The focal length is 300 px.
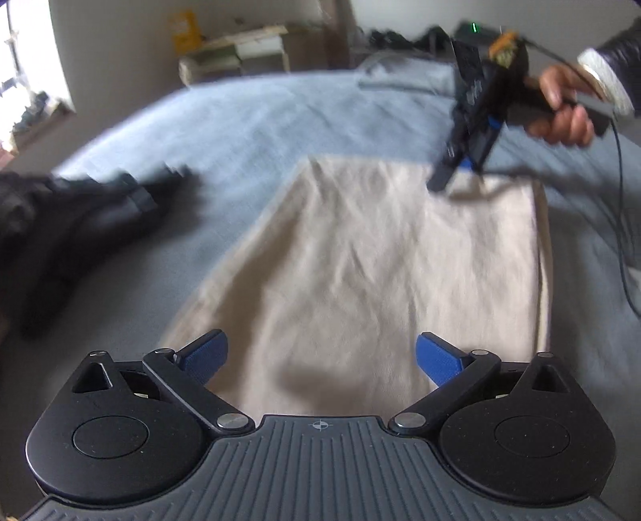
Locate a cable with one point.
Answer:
[620, 200]

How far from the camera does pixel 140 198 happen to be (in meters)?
0.263

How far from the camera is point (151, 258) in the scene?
25.0 centimetres

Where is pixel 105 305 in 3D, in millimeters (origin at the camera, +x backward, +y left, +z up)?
(-214, 191, -37)

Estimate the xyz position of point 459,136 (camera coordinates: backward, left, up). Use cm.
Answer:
(-21.6, -11.5, 10.5)

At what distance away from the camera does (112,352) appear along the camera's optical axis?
18.1 cm

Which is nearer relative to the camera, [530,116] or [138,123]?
[530,116]

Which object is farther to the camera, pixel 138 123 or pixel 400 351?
pixel 138 123

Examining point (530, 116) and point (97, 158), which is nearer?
point (530, 116)

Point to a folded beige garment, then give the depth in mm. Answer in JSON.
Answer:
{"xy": [381, 256], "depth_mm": 207}

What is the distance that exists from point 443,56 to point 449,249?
1.587m

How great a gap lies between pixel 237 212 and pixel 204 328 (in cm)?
14.2

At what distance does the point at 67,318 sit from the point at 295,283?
0.227 meters

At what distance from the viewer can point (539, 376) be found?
7.2 centimetres

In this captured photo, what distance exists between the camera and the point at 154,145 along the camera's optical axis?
499 millimetres

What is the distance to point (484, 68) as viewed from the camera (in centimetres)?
18.8

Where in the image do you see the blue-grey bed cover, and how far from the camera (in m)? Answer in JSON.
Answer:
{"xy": [240, 120], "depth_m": 0.502}

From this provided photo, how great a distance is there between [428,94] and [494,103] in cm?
37.3

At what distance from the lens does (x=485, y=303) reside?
17.0 centimetres

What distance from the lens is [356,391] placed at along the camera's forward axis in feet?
0.462
